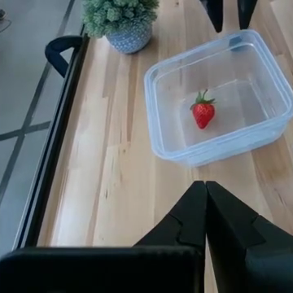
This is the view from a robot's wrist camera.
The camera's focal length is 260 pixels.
Give the lateral move that would center the gripper on the black frame rail located at (62, 122). (Unit: centimetres) Round it. Answer in a sentence. -> Centering the tool tip on the black frame rail located at (62, 122) calls for a sideways translation of 24 centimeters left.
If the gripper moves 89 centimeters in the direction it points, is it still short of the black frame rail located at (62, 122), or not? -> no
